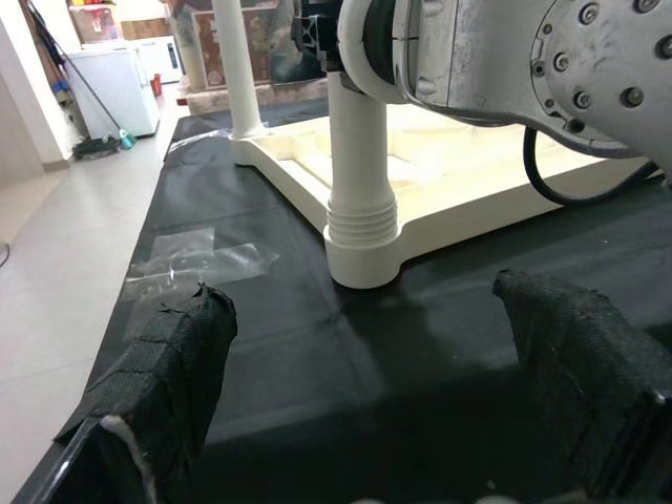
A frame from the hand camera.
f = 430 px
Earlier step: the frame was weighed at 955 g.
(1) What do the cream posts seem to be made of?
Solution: Plastic
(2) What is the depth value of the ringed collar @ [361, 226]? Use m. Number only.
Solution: 0.280
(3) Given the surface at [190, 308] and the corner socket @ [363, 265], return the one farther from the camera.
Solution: corner socket @ [363, 265]
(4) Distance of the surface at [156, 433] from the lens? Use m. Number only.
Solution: 0.067
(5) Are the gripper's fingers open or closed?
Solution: Open
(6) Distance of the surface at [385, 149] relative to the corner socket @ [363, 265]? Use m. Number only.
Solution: 0.078
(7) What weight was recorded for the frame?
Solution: 955 g
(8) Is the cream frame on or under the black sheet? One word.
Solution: On
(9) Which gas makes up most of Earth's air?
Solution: Nitrogen
